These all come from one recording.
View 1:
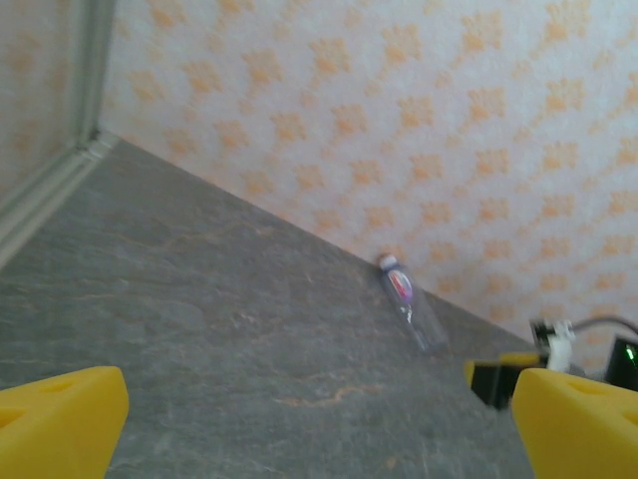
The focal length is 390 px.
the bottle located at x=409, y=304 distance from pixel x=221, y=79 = 0.472 m
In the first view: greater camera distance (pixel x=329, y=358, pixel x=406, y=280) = pixel x=406, y=280
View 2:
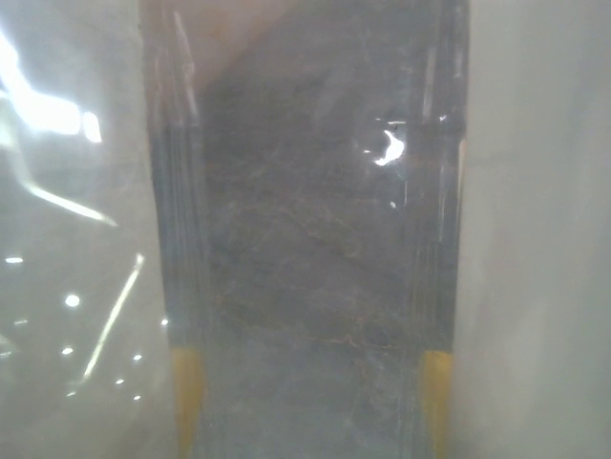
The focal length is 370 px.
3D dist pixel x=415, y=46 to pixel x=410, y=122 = 0.120 m
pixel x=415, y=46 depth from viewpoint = 0.408 m
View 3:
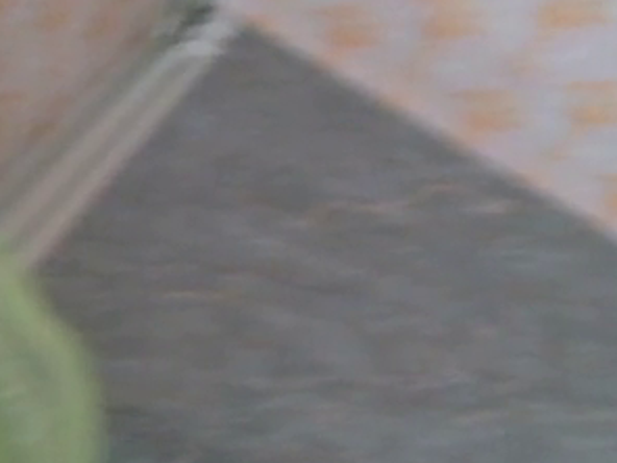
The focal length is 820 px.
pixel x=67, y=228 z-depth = 0.572 m
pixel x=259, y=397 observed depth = 0.551 m
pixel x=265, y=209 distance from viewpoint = 0.636 m
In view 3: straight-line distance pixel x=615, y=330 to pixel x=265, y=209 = 0.302 m
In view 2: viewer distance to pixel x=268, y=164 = 0.399 m
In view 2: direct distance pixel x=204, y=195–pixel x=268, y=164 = 0.081 m
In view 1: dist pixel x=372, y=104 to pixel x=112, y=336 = 0.453 m
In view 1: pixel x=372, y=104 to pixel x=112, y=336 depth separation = 0.099 m
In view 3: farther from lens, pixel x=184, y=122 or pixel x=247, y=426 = pixel x=184, y=122
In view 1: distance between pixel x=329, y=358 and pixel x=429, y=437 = 0.194 m
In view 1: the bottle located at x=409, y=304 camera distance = 0.684 m
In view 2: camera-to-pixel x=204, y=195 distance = 0.416 m
